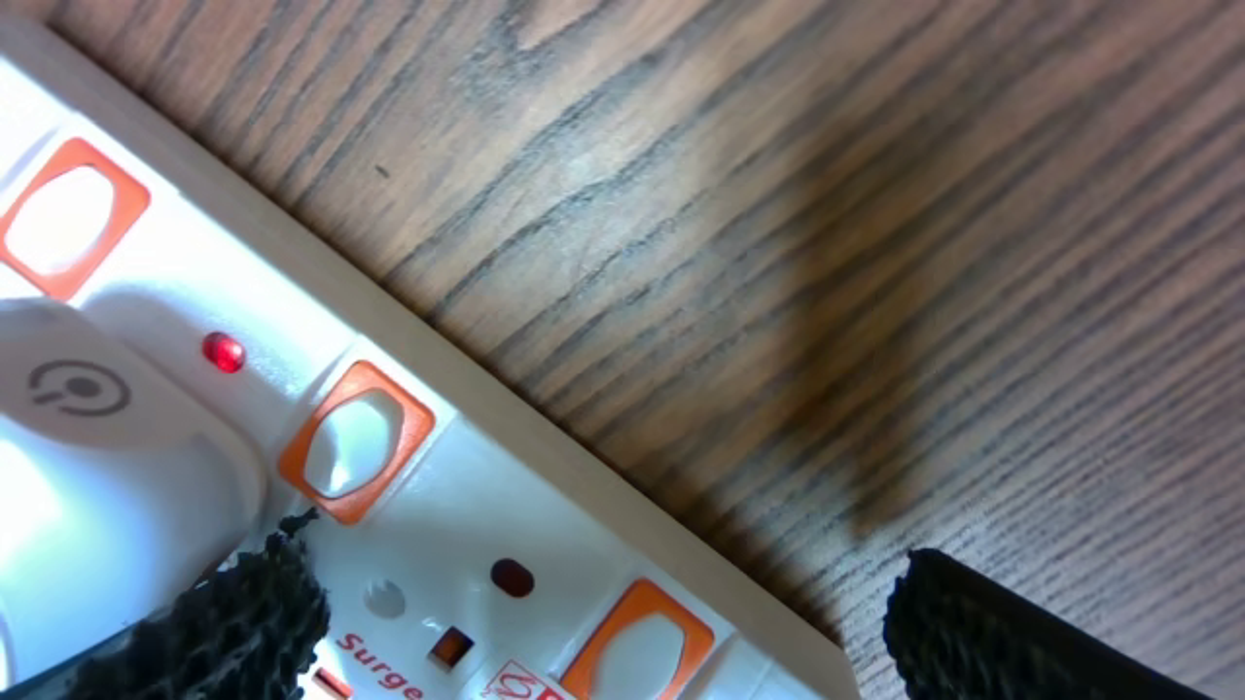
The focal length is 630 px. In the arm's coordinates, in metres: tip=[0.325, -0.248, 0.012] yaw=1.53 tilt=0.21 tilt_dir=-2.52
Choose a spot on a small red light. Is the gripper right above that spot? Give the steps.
Small red light: pixel (222, 349)
Spot straight below the gripper: (615, 578)
Gap right in the picture ≈ -0.058 m
Gap up in the picture ≈ 0.034 m
Picture right, in the arm's axes = (cos(yaw), sin(yaw)) = (cos(1.53), sin(1.53)) = (0.041, 0.999)
Picture up, in the arm's axes = (-sin(yaw), cos(yaw)) = (-0.999, 0.041)
Move = gap right × picture right + gap up × picture up = -0.058 × (0.041, 0.999) + 0.034 × (-0.999, 0.041) = (-0.036, -0.057) m
New position = tip + move = (0.325, -0.248) + (-0.036, -0.057) = (0.289, -0.305) m
Distance to move = √((-0.036)² + (-0.057)²) = 0.067 m
Lined up (within 0.02 m)? 0.067 ≥ 0.02, so no
